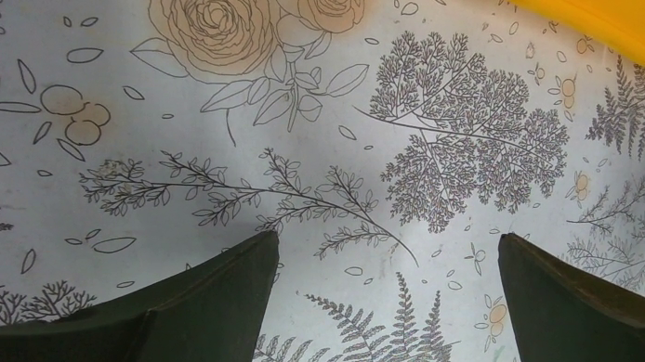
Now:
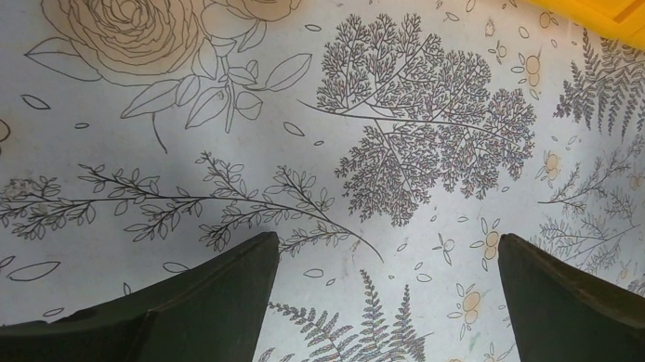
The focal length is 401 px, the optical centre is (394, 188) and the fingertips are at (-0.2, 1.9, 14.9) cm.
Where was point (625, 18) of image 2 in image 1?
out of view
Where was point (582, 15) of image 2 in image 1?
[618, 42]
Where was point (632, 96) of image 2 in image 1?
out of view
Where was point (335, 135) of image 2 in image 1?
[383, 141]
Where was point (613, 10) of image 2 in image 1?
out of view
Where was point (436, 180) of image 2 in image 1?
[472, 191]
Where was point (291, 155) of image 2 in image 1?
[343, 157]
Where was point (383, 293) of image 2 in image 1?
[415, 297]
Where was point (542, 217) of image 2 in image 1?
[570, 236]
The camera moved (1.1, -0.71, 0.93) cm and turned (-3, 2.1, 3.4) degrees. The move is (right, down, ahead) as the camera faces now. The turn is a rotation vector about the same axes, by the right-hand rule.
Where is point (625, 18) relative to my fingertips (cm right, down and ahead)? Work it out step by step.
Same point in image 1: out of view, so can't triangulate
Depth ≈ 18.2 cm
Right of the camera ≈ 10.7 cm
Down from the camera ≈ -7.8 cm
Offset = (right, down, depth) - fingertips = (10.7, -7.8, 18.2) - (-0.2, 1.9, 14.9) = (10.9, -9.7, 3.3) cm
Between the fingers? no
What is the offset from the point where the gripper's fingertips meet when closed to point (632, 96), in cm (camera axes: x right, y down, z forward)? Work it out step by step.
Same point in image 1: out of view, so can't triangulate
Depth ≈ 27.1 cm
Right of the camera ≈ 16.3 cm
Down from the camera ≈ -6.3 cm
Offset = (right, down, depth) - fingertips = (16.3, -6.3, 27.1) - (-0.2, 1.9, 14.9) = (16.5, -8.2, 12.2) cm
Between the fingers? no
